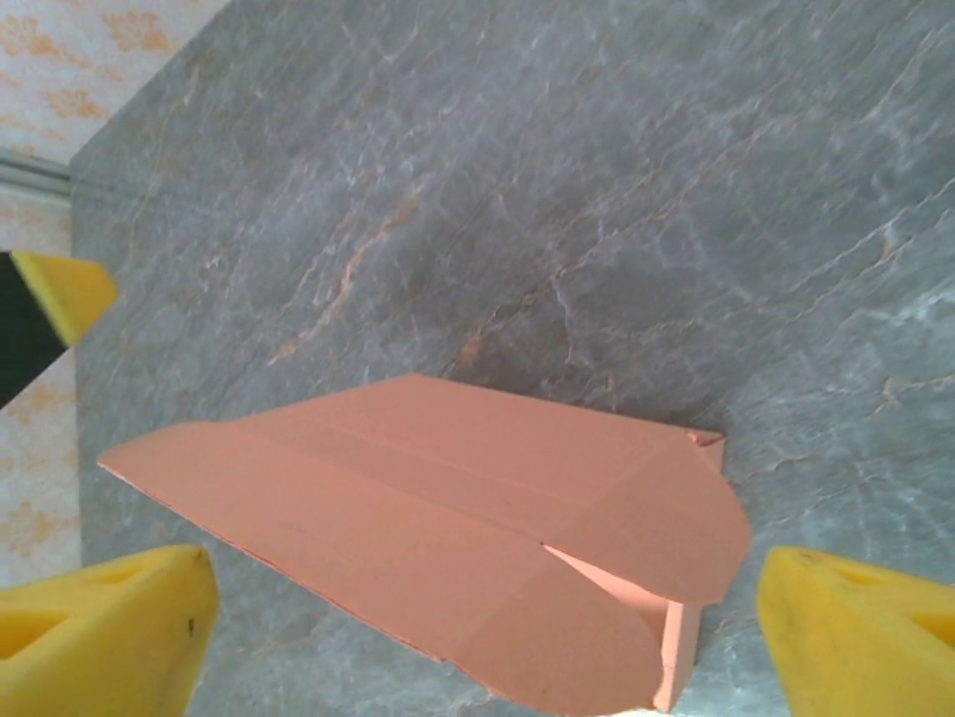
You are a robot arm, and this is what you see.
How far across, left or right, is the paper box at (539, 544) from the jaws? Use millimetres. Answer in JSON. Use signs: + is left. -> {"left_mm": -14}
